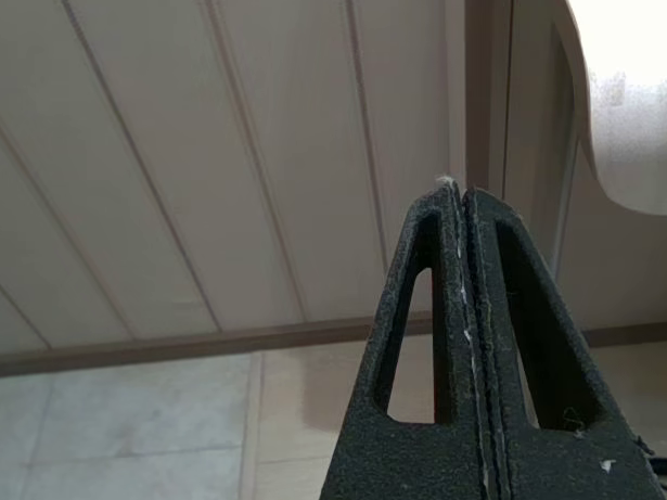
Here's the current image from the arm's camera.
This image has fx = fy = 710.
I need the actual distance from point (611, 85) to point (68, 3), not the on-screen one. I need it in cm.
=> That's roughly 54.6 cm.
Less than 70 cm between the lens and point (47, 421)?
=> No
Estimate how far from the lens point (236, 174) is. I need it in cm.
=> I'd estimate 84.9 cm.
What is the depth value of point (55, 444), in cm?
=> That's 114.1 cm.
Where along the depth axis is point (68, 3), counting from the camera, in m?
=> Roughly 0.653 m.
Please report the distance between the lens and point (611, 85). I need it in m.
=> It's about 0.260 m away.
